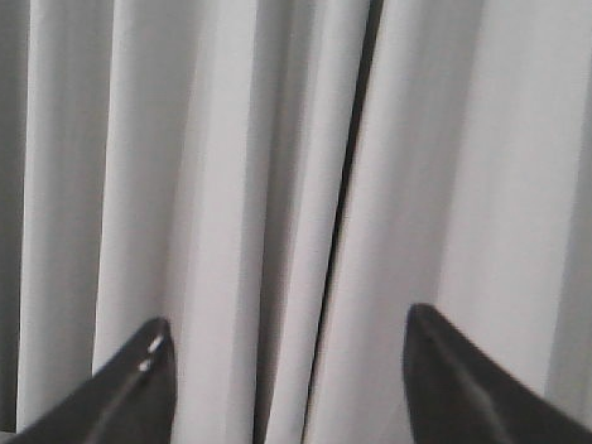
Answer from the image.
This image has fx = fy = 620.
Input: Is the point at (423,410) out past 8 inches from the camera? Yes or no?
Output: No.
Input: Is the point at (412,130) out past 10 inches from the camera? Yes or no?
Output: Yes.
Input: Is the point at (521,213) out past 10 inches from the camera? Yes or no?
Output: Yes.
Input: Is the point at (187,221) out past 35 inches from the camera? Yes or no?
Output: No.
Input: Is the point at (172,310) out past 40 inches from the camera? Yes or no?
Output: No.
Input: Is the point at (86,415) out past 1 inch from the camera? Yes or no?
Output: Yes.
